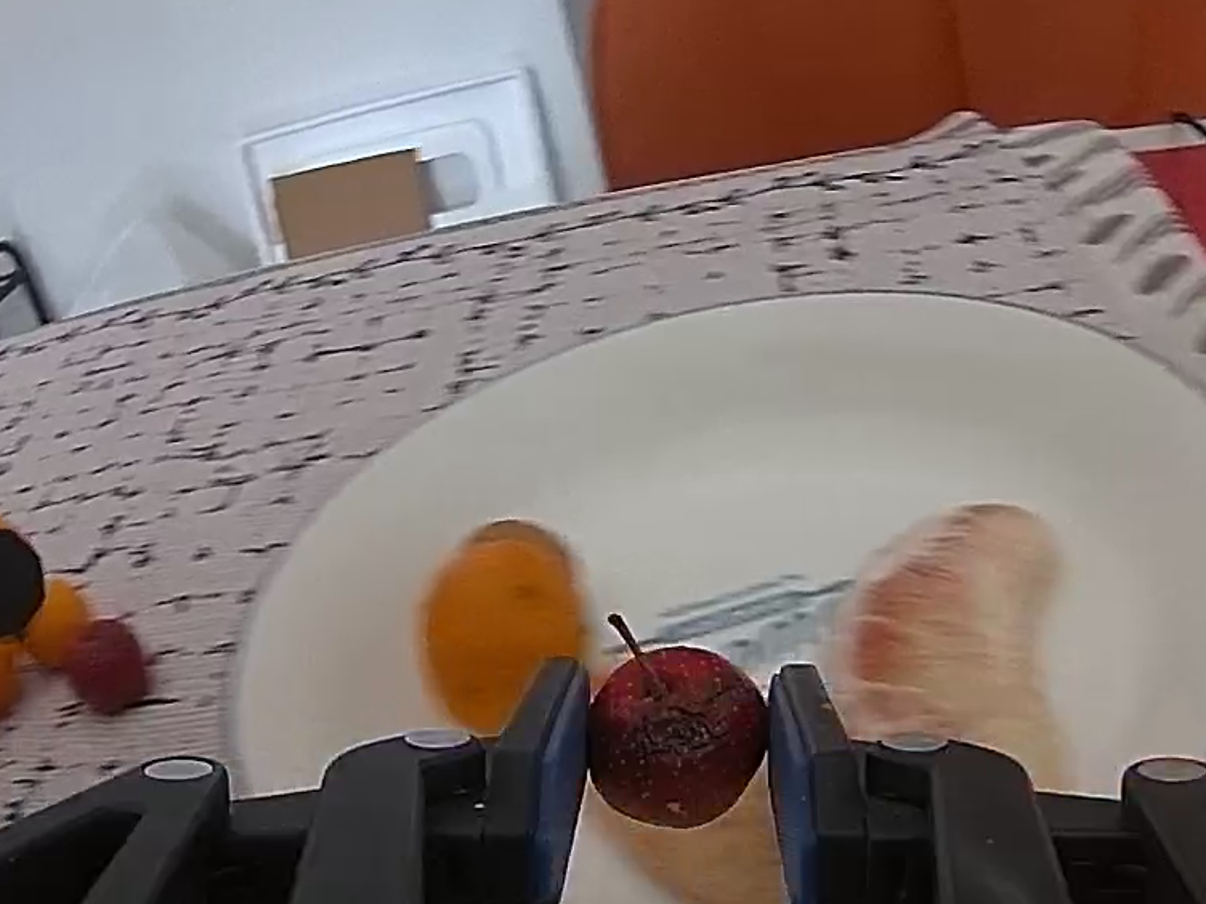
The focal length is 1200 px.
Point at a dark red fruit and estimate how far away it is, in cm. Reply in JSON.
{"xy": [674, 720], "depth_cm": 12.0}
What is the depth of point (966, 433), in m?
0.28
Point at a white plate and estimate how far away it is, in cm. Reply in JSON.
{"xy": [728, 460], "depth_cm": 29.8}
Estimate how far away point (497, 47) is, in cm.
168.2
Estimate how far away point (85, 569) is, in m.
0.34
